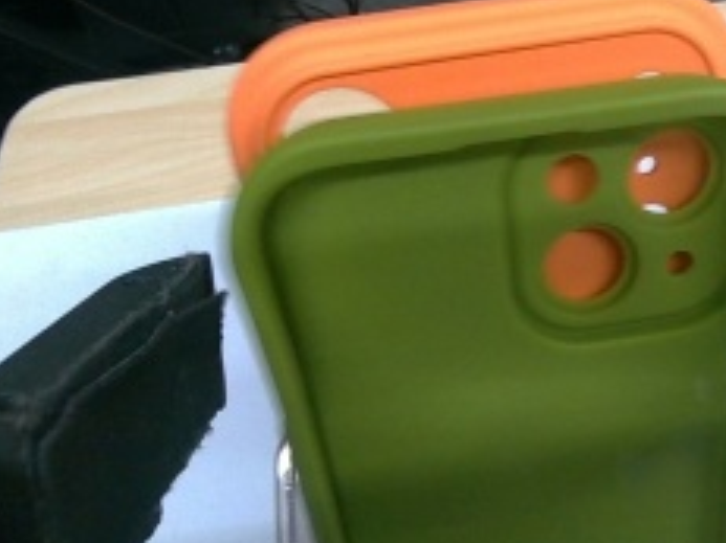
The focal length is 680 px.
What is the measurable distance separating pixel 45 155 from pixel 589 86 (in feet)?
0.939

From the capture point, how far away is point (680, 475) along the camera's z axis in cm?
11.4

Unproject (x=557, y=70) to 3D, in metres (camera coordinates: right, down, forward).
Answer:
(0.026, -0.027, 0.086)

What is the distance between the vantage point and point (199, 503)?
0.215 m

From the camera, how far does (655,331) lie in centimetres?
10.3

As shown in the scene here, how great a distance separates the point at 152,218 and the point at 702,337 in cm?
21.4

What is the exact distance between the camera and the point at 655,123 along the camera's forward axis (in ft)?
0.288

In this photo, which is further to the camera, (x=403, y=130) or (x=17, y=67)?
(x=17, y=67)

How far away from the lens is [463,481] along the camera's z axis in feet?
0.384

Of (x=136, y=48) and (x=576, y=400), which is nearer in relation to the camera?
(x=576, y=400)

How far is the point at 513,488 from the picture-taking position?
11.7 centimetres

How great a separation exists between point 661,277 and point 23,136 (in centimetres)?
30.5

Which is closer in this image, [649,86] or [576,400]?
[649,86]

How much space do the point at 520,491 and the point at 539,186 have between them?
56 millimetres

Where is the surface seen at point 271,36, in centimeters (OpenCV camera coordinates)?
(-17.2, -45.9, 135.1)

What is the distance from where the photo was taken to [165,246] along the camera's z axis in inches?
10.30

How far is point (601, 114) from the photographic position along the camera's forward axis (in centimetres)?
8.2

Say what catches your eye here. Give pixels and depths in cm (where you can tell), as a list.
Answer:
- orange phone case [473, 42]
- green phone case [520, 381]: 10.7 cm
